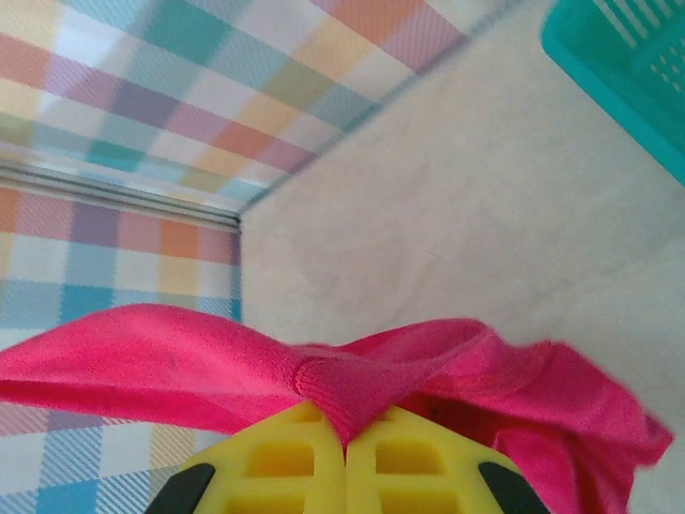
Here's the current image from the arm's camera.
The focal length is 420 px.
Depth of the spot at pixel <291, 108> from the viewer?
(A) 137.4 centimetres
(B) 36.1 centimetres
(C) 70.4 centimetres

(C)

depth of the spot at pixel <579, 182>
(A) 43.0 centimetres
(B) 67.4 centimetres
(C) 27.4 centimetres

(A)

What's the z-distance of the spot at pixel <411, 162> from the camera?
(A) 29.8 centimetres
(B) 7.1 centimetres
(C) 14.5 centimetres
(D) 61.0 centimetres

(D)

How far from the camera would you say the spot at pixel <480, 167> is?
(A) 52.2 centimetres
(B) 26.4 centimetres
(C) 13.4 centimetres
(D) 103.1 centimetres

(A)

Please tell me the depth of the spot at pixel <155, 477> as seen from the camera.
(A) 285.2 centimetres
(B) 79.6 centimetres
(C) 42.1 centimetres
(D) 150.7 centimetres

(B)

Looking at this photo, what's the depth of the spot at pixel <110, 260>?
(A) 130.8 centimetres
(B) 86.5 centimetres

(B)

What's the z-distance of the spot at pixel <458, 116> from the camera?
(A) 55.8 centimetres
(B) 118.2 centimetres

(A)

